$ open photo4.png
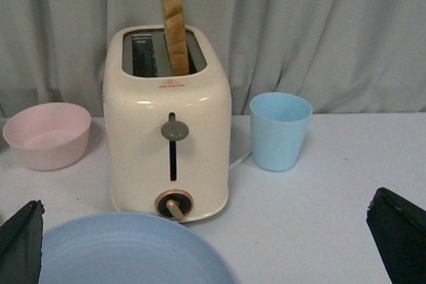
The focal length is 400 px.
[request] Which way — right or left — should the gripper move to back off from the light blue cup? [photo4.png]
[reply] Left.
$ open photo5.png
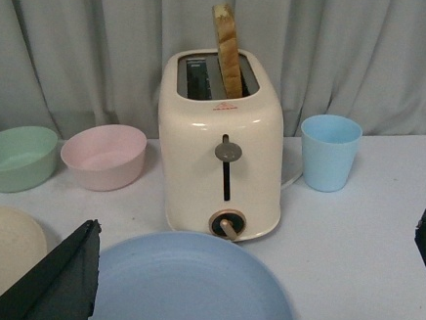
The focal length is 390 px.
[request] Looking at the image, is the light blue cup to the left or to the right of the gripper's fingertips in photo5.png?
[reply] Right.
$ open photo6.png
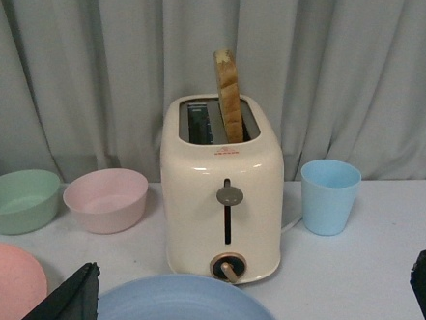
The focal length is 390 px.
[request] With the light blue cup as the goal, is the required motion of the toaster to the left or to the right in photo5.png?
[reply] Right.
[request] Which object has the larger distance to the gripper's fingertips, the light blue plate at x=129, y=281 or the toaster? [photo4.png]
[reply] The light blue plate.
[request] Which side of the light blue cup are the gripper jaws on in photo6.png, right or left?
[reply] Left.
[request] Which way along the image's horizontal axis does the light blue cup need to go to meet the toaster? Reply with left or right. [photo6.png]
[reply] Left.
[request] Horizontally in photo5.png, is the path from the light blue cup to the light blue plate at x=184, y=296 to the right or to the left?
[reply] Left.
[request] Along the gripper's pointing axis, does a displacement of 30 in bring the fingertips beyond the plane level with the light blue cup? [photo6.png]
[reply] Yes.
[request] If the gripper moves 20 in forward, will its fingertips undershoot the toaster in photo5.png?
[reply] No.
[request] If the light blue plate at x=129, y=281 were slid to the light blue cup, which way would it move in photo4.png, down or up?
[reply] Up.
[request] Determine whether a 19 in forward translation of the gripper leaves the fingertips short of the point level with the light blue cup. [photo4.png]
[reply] No.
